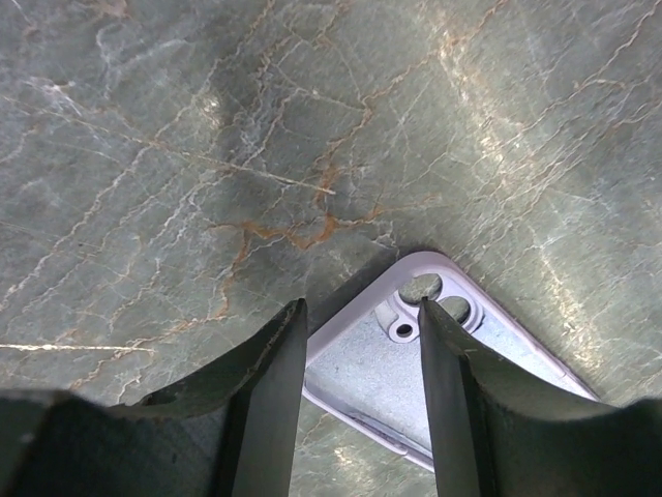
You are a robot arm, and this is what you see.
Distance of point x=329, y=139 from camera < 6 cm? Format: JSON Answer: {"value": false}
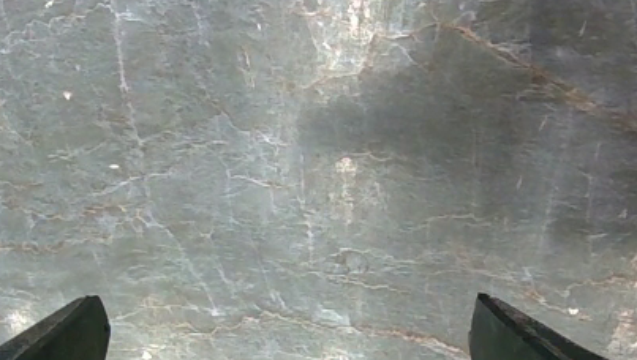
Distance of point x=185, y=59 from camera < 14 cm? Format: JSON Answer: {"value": false}
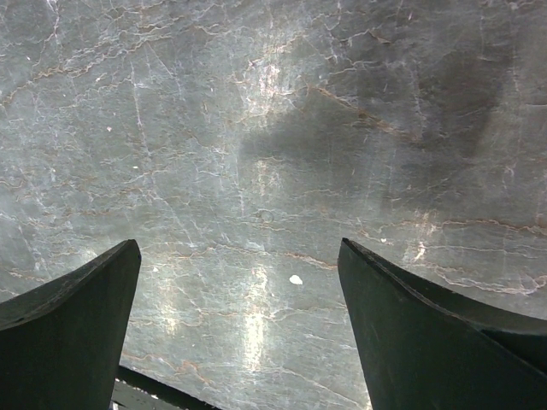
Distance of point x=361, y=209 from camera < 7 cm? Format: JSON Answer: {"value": false}
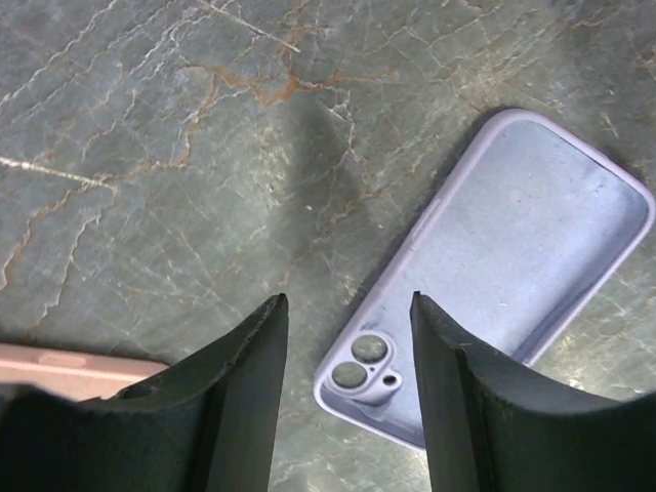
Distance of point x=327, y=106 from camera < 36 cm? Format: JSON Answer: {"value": true}
